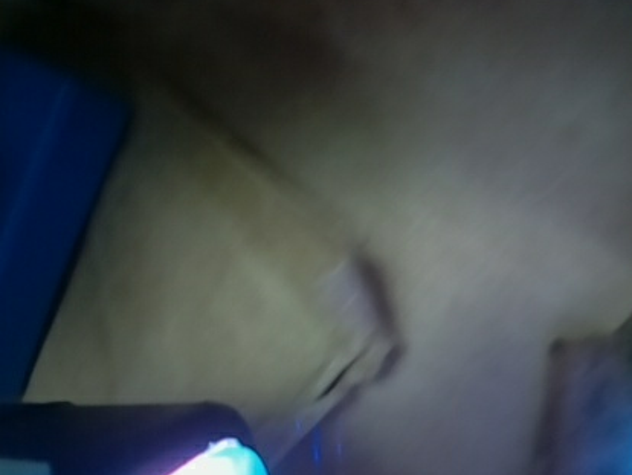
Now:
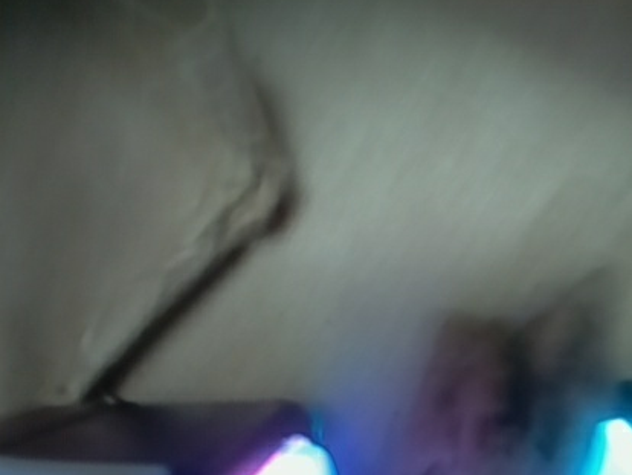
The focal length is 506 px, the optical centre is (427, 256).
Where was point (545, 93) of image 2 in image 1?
[593, 275]
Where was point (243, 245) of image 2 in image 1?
[355, 393]
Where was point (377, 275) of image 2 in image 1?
[459, 414]
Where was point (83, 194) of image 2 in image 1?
[231, 341]
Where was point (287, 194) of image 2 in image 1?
[389, 349]
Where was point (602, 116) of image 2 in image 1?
out of view
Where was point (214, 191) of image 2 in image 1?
[333, 344]
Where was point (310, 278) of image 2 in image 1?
[407, 414]
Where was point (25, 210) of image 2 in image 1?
[184, 350]
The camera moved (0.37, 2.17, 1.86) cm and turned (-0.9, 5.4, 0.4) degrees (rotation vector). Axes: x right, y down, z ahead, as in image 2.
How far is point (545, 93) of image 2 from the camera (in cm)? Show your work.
Match in image 1: (593, 275)
Lens distortion: small
With the camera's turn undone = (593, 275) rotated by (0.9, -5.4, -0.4) degrees = (542, 266)
Parallax in y = 266 − 93 = 173 px
Pixels from centre = 266 − 256 = 10 px
Depth = (focal length × move down − pixels from centre × move ahead) / parallax = (506 × 2.17 − 10 × 1.86) / 173 = (1098.02 − 18.6) / 173 = 1079.42 / 173 = 6.2 cm
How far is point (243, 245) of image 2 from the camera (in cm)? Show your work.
Match in image 1: (355, 393)
Lens distortion: small
With the camera's turn undone = (355, 393) rotated by (0.9, -5.4, -0.4) degrees = (307, 388)
Parallax in y = 388 − 245 = 143 px
Pixels from centre = 388 − 256 = 132 px
Depth = (focal length × move down − pixels from centre × move ahead) / parallax = (506 × 2.17 − 132 × 1.86) / 143 = (1098.02 − 245.52) / 143 = 852.5 / 143 = 6.0 cm
